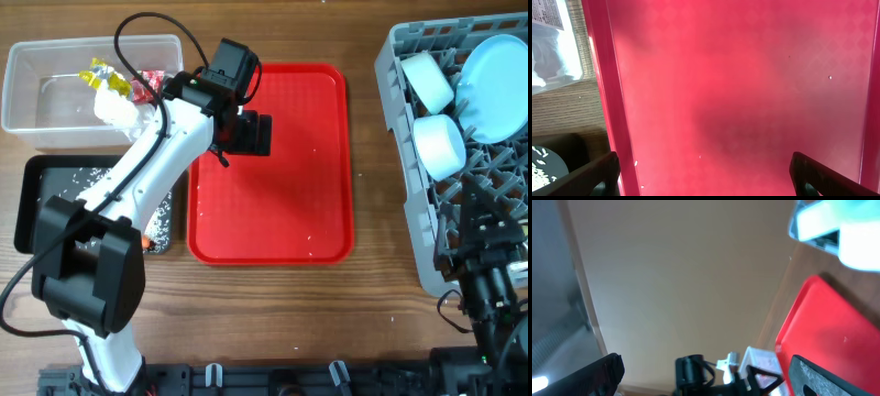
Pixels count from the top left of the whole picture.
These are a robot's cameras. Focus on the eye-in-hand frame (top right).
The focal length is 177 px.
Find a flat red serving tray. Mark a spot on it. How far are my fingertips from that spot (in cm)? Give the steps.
Where the fingertips would meet: pixel (704, 161), depth ~ 9.5 cm
Flat red serving tray: pixel (738, 81), depth ~ 18.8 cm
Ahead = object depth - fingertip depth = 18.8 - 9.5 = 9.3 cm
Right of the fingertips ~ 3.6 cm
Down from the fingertips ~ -5.1 cm
Straight-line distance = sqrt(ahead**2 + right**2 + down**2) = sqrt(9.3**2 + 3.6**2 + (-5.1)**2) = 11.2 cm
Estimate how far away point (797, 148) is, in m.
0.208
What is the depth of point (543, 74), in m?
0.155
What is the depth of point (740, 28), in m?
0.178
